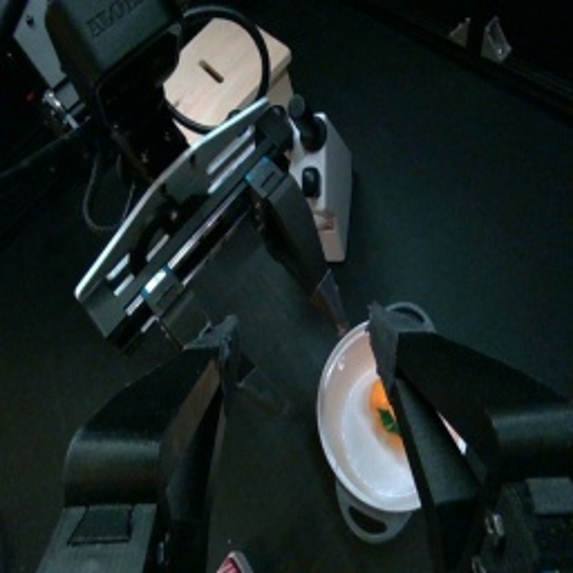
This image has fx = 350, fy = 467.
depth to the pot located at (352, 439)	0.305 m
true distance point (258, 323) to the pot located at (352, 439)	0.151 m
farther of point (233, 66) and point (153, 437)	point (233, 66)
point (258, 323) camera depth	0.405 m
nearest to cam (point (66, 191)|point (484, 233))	point (484, 233)
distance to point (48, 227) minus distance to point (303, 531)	0.315 m
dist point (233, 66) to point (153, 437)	0.466 m
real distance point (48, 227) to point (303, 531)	0.595 m
